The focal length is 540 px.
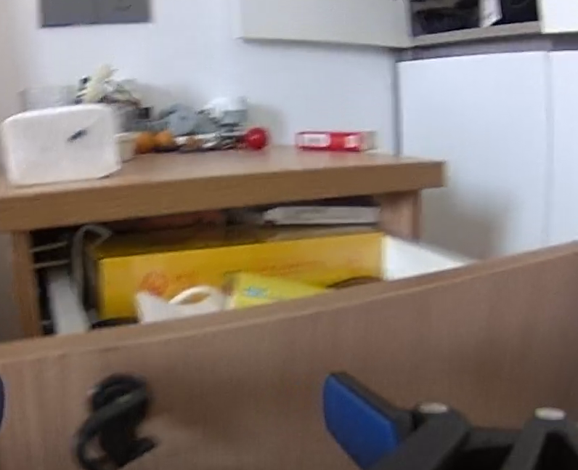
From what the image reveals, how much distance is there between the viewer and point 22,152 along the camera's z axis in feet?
1.201

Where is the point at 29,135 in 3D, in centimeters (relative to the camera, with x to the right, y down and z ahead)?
(-19.3, -7.7, 36.6)

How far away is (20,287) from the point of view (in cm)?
35.5

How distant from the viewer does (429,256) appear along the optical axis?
465 millimetres

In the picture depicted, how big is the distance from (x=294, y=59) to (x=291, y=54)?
10 millimetres

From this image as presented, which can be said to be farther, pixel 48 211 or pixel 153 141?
pixel 153 141

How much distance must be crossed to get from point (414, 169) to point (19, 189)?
33.7cm

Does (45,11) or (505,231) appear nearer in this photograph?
(45,11)

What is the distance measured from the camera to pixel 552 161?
711 millimetres

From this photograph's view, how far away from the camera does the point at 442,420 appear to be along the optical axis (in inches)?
3.77

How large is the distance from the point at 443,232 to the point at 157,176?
666mm

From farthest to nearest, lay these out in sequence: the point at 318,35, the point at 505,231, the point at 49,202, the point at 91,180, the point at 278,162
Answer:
the point at 318,35 > the point at 505,231 > the point at 278,162 > the point at 91,180 > the point at 49,202

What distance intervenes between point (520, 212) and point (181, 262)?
1.912ft

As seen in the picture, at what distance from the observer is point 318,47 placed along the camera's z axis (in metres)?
0.914

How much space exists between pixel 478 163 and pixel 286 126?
332 mm

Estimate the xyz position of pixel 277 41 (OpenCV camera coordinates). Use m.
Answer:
(-0.010, -0.324, 0.863)

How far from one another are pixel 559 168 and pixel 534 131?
66 mm

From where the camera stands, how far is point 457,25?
2.961 ft

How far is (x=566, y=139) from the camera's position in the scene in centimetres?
68.2

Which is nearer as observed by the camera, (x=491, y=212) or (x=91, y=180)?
(x=91, y=180)

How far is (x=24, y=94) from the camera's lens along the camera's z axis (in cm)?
60.7

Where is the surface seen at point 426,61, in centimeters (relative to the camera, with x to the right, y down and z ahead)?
(25.8, -30.7, 91.3)

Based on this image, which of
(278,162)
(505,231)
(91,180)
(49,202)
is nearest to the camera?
(49,202)
